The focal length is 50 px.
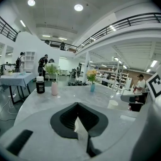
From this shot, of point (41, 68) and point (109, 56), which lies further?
point (109, 56)

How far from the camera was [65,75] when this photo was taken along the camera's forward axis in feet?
17.34

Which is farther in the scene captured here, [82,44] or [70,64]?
[70,64]

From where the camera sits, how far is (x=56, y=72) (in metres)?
0.42

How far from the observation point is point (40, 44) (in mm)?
2060

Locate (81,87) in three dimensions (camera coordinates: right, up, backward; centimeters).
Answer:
(1.2, -10.8, -72.0)

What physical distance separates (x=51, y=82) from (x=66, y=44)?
4.37m

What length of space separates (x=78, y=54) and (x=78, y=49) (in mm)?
932

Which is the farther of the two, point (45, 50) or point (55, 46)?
point (55, 46)

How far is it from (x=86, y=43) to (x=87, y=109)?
4662mm

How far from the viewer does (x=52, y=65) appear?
33.6cm

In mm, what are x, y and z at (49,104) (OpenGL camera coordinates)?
(-219, -172, -282)

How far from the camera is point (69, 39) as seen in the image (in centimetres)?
436.7

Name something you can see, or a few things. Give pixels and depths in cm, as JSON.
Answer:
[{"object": "cup", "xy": [113, 104], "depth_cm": 28.8}]

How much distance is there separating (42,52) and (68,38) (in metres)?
3.78

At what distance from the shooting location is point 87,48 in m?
2.95

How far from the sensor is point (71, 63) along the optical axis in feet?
17.30

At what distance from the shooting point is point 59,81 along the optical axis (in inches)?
119.97
